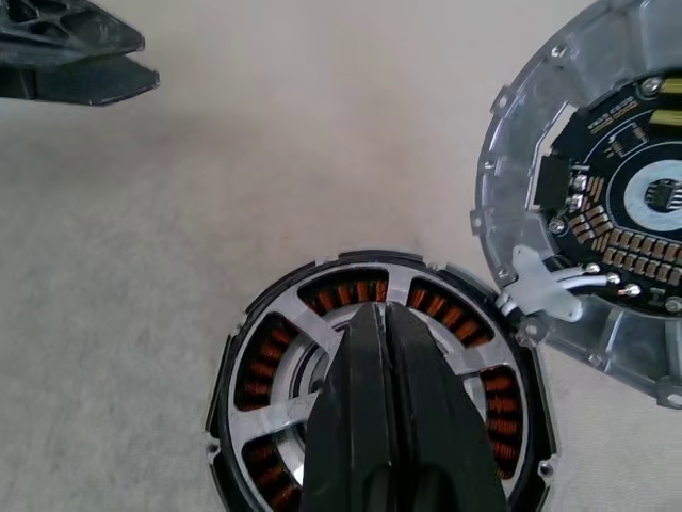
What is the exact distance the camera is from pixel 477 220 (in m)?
0.120

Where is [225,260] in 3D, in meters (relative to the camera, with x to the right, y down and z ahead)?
(-0.045, 0.002, 0.173)

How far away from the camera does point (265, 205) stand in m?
0.192

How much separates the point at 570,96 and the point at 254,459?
115mm

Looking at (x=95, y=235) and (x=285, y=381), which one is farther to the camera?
(x=95, y=235)

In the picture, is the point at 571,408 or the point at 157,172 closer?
the point at 571,408

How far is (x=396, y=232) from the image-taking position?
0.586ft

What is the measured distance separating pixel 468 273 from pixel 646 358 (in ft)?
0.154

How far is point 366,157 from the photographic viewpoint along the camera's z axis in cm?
21.1

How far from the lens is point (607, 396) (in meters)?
0.131

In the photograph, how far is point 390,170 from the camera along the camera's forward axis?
0.204 meters

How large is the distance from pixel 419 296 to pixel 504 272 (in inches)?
0.97

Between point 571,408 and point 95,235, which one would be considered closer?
point 571,408

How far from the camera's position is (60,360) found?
0.147 meters

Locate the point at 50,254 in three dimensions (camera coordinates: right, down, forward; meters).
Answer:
(-0.122, 0.000, 0.177)

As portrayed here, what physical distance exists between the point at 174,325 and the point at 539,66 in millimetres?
141

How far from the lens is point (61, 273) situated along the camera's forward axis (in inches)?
6.74

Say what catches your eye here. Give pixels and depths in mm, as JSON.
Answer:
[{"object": "spoked rotor", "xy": [282, 417], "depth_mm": 105}, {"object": "lid", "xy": [597, 213], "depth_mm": 99}]
